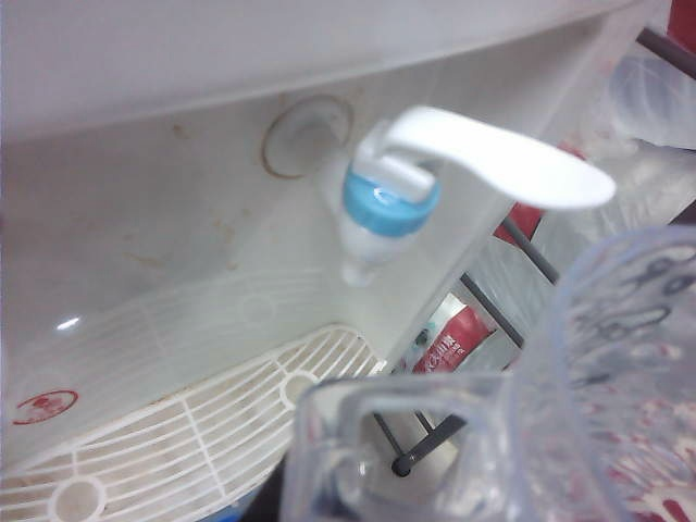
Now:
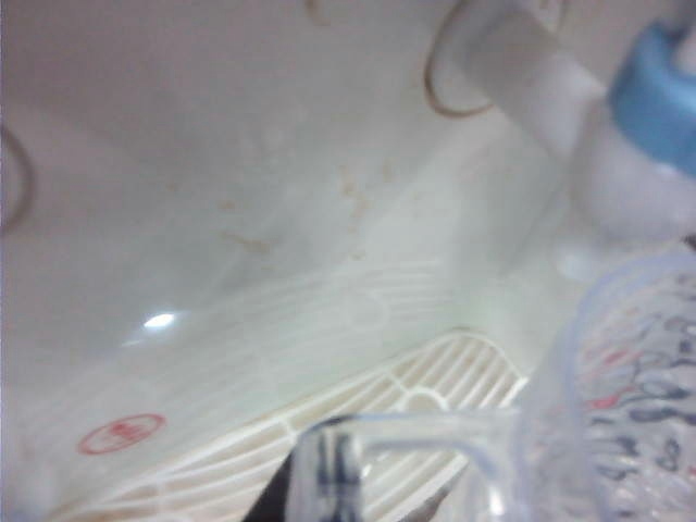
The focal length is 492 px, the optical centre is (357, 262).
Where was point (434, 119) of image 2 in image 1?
[275, 179]
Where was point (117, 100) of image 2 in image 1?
[55, 180]
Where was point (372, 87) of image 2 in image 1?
[226, 164]
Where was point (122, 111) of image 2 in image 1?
[57, 186]
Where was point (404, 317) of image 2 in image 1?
[281, 313]
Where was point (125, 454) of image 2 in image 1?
[45, 426]
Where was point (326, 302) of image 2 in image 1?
[212, 302]
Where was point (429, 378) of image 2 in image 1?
[307, 363]
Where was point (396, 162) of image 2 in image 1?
[252, 206]
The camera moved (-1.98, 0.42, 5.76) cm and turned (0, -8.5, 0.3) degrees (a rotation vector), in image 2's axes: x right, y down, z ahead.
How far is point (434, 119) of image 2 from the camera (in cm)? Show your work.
In image 1: (275, 179)
Lens distortion: small
Without the rotation = (275, 179) rotated by (0, 8.5, -0.3) degrees = (348, 180)
Disparity in x = 348 - 434 = -86 px
Pixels from centre = 348 - 357 = -9 px
Depth = (focal length * move right - pixels from centre * move ahead) / disparity = (492 * (-1.98) - (-9) * 5.76) / (-86) = (-974.16 - (-51.84)) / (-86) = -922.32 / (-86) = 10.7 cm
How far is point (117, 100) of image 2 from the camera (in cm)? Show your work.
In image 1: (55, 180)
Lens distortion: small
Without the rotation = (55, 180) rotated by (0, 8.5, -0.3) degrees = (147, 187)
Disparity in y = 187 - 100 = 87 px
Pixels from centre = 187 - 262 = -75 px
Depth = (focal length * move down - pixels from centre * move ahead) / disparity = (492 * 0.42 - (-75) * 5.76) / 87 = (206.64 - (-432)) / 87 = 638.64 / 87 = 7.3 cm
